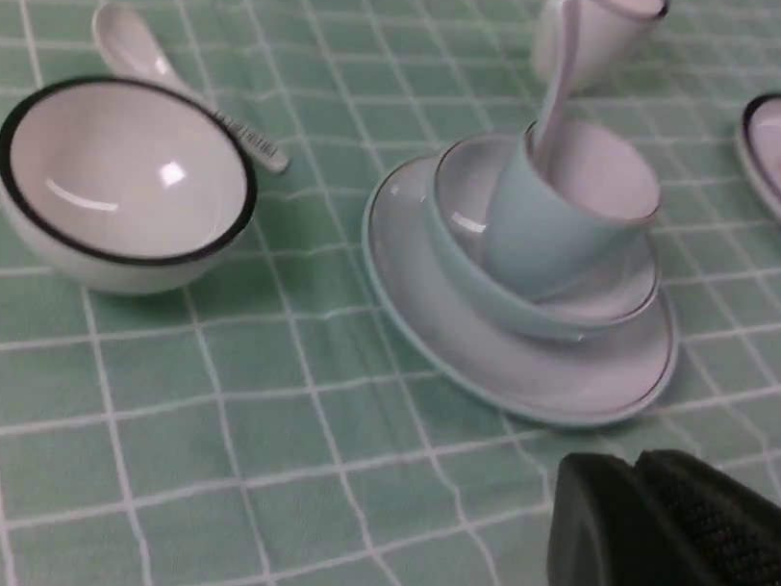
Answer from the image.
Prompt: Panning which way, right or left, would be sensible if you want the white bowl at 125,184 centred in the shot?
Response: Left

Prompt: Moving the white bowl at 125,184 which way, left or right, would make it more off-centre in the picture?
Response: Left

